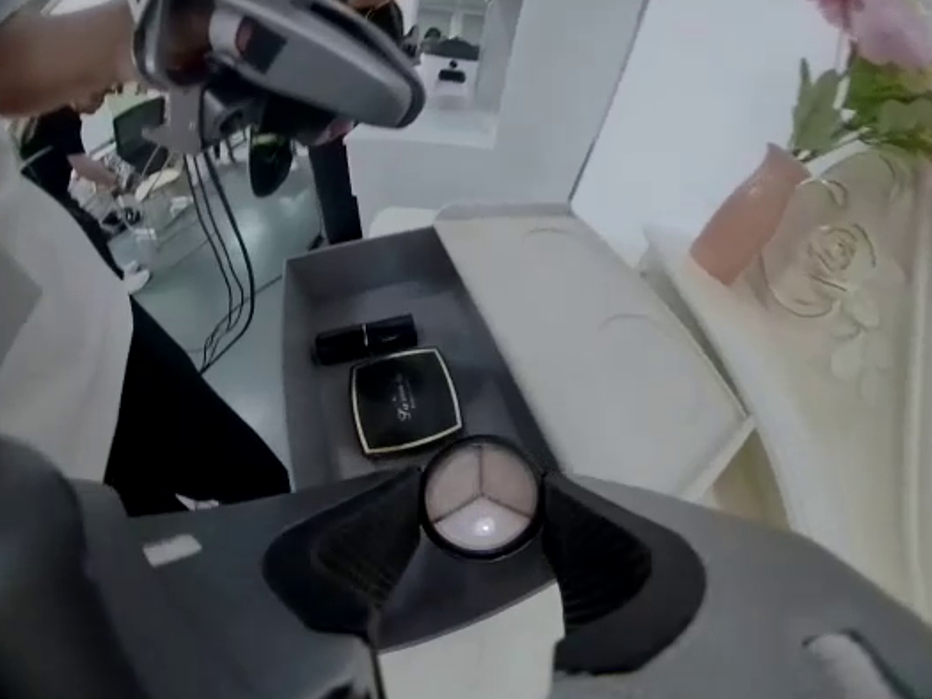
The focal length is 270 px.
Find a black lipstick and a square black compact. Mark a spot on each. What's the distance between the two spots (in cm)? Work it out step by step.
Black lipstick: pixel (364, 336), depth: about 18.5 cm
Square black compact: pixel (405, 398), depth: about 16.3 cm
Offset in the image plane: about 5.4 cm
Depth offset = 18.5 - 16.3 = 2.2 cm
Distance = sqrt(offset in the image plane^2 + depth offset^2) = sqrt(5.4^2 + 2.2^2) = 5.8 cm
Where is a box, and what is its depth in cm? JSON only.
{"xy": [377, 279], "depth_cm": 22.2}
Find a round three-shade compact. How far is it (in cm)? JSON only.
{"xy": [481, 502], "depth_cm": 9.1}
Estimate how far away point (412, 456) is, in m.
0.16
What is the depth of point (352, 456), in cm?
15.4
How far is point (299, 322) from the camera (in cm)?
17.0
